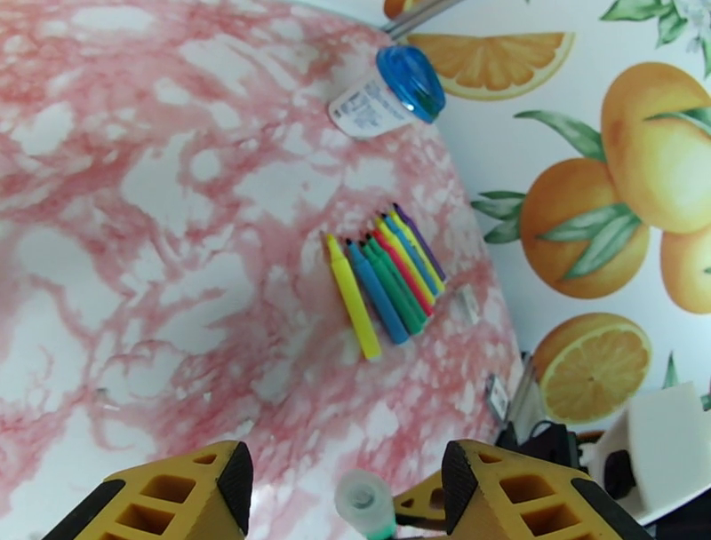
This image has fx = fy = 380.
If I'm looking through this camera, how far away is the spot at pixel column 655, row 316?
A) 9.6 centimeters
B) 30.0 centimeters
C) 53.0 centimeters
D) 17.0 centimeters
C
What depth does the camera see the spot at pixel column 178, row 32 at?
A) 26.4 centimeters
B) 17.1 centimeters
A
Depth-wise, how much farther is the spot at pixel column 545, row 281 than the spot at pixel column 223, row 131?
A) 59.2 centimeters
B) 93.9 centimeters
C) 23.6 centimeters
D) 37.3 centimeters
D
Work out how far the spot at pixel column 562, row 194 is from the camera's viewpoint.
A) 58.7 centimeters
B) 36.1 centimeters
A
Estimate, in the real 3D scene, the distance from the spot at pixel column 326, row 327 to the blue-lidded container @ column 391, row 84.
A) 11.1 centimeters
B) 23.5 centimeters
B
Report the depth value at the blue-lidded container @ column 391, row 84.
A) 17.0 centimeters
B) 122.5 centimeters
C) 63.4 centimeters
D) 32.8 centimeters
D
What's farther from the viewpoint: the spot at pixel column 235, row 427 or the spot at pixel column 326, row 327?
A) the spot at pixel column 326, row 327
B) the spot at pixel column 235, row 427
A
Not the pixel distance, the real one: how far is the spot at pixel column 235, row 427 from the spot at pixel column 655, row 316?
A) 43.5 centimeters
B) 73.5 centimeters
B
